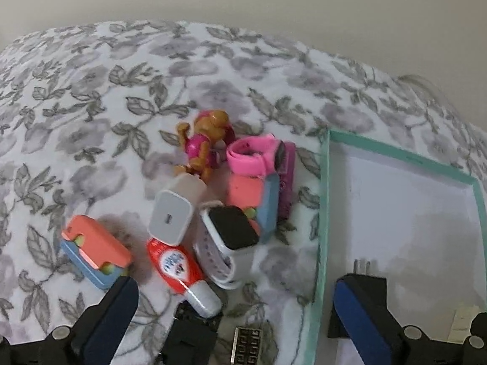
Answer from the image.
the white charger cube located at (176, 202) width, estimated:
3.0 cm
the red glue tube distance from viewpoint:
18.2 cm
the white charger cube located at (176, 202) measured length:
5.6 cm
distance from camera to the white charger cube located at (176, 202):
17.3 cm
